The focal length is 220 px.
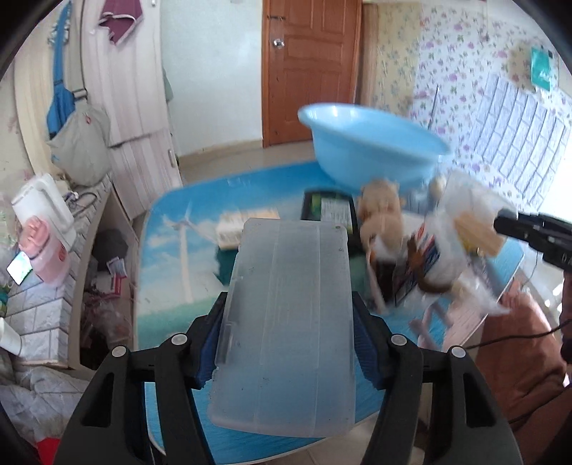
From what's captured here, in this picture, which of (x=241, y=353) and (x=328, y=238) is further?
(x=328, y=238)

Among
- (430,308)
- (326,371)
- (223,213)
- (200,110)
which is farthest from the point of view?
(200,110)

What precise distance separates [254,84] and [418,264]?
1698mm

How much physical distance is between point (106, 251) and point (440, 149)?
1.165 meters

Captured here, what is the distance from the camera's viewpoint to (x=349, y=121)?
0.385 meters

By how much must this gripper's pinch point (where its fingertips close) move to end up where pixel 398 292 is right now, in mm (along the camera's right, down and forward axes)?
(87, 7, 23)

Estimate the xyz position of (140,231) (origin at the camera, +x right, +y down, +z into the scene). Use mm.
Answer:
(-797, -43, 999)

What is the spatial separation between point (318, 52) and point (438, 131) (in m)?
1.116

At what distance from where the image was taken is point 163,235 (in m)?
0.244

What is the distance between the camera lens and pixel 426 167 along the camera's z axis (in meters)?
0.236

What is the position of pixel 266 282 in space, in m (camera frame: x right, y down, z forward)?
(-0.010, 0.020, 0.101)

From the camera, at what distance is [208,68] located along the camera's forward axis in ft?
3.595

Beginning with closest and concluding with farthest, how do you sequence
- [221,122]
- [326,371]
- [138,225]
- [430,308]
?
[326,371], [430,308], [138,225], [221,122]

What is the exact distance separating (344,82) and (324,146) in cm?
186.5

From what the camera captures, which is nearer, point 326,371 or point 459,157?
point 326,371

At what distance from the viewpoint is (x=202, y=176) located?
4.556 feet

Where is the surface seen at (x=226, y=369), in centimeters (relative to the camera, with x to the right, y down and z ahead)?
(-2.5, 5.3, 7.6)

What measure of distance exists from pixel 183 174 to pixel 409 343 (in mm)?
1664

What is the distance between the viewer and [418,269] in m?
0.134

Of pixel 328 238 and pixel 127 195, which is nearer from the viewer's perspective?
pixel 328 238

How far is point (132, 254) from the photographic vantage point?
0.844m

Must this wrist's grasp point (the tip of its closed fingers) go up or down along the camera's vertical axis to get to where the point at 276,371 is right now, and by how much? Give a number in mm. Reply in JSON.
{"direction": "down", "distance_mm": 18}

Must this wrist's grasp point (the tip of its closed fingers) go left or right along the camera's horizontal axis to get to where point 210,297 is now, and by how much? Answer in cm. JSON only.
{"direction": "left", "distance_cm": 7.0}

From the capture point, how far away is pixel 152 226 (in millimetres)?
257

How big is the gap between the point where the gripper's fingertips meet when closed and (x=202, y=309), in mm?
93

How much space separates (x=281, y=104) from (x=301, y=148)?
409 millimetres

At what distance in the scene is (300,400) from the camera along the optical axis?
0.069 metres
